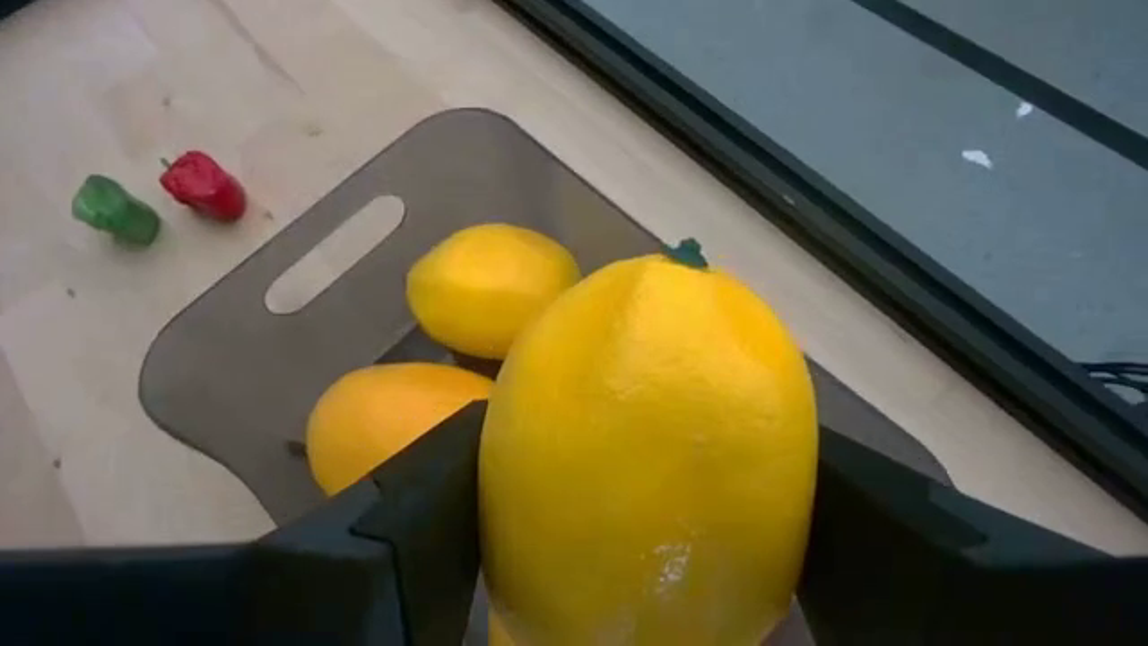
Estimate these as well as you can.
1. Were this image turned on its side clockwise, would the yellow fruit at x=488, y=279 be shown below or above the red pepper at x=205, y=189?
Below.
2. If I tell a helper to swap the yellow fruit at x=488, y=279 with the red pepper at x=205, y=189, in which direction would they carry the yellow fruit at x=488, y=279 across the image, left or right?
Left.
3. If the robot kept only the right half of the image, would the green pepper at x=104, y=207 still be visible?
No.
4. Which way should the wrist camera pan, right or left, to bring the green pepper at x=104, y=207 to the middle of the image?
Left.
